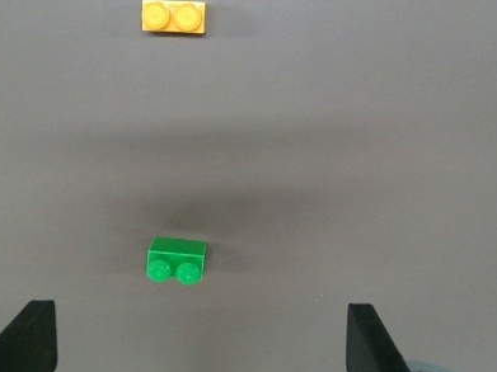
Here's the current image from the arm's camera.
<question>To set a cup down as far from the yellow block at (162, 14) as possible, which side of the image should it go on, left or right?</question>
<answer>Right.</answer>
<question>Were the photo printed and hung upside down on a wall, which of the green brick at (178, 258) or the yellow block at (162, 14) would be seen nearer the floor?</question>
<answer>The yellow block.</answer>
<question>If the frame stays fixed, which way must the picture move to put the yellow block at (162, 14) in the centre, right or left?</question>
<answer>Right.</answer>
